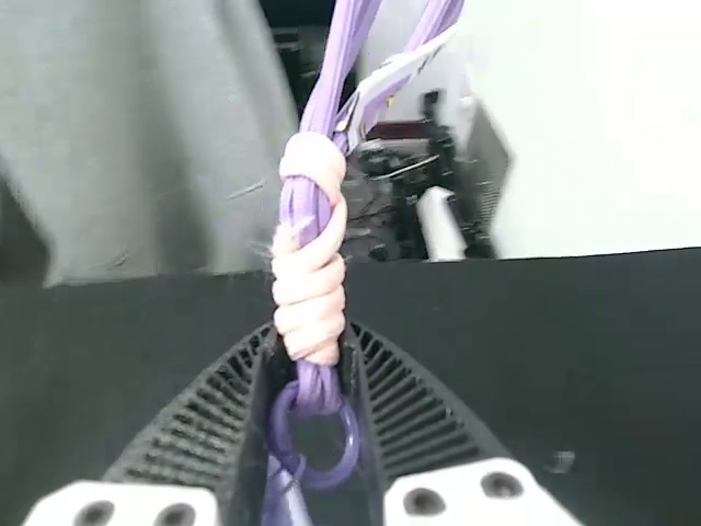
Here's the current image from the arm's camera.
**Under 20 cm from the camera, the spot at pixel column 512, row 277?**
no

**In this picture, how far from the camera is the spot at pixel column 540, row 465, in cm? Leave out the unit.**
28.5

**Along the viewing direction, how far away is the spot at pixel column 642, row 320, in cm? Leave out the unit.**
34.0

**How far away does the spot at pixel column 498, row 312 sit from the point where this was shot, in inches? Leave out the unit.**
13.6

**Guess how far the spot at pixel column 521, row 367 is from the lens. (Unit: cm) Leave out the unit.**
32.1

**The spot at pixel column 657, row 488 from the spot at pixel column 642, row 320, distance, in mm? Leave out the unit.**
110

